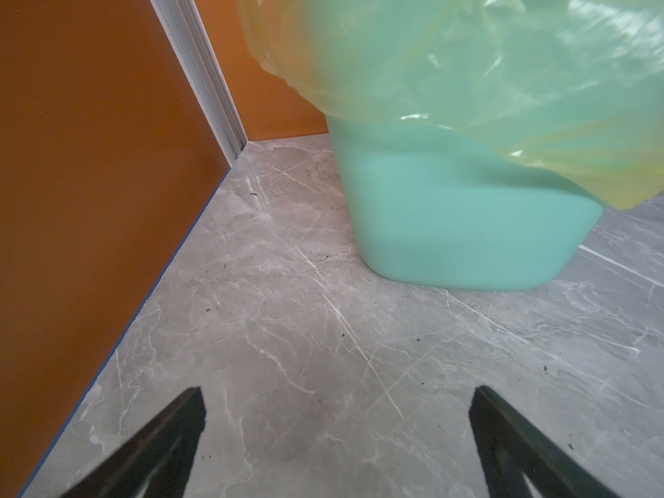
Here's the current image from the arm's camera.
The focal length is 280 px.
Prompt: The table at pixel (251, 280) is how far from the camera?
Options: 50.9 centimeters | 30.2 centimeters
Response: 30.2 centimeters

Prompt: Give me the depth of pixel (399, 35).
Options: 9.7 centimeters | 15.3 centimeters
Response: 9.7 centimeters

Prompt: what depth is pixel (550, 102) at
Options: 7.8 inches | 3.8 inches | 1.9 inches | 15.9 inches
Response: 3.8 inches

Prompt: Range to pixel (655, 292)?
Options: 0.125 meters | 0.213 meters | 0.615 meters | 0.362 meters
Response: 0.213 meters

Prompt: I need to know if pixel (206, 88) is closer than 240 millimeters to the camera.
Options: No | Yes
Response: No

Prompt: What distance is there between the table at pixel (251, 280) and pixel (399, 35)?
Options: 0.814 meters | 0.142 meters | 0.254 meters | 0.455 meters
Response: 0.254 meters

